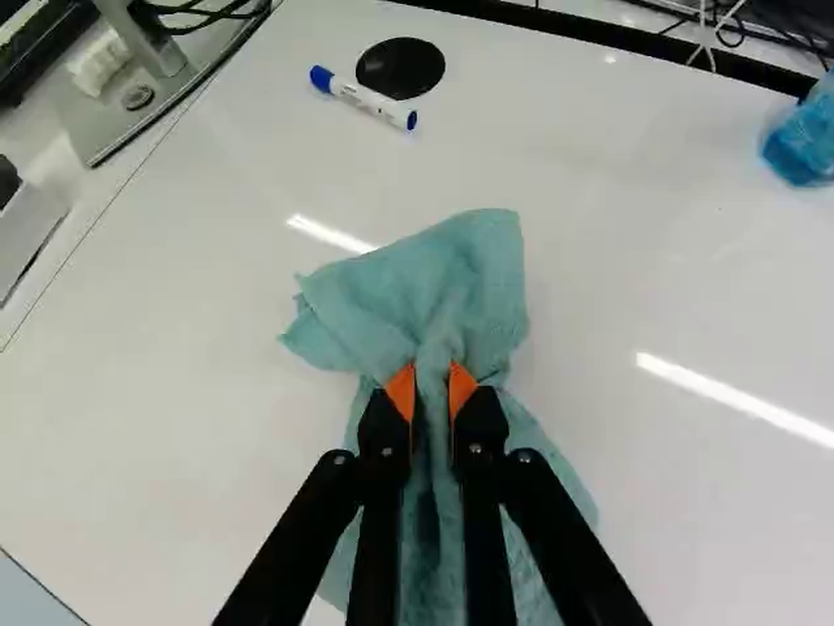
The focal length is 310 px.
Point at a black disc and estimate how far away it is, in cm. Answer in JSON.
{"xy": [400, 68], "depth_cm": 31.0}
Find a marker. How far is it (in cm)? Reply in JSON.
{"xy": [362, 98], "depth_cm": 28.5}
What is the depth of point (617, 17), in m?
0.30
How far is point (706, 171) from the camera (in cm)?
25.1
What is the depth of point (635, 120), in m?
0.27
